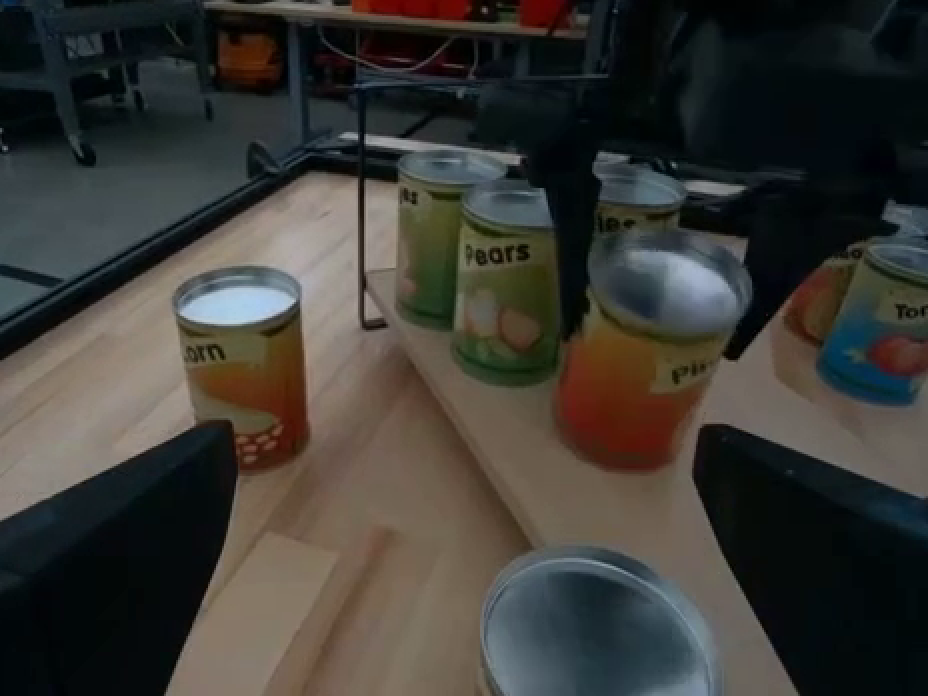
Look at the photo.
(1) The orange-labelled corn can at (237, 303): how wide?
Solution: 6.1 cm
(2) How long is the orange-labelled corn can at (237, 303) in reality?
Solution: 11.5 cm
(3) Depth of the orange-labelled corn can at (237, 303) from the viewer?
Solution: 34.3 cm
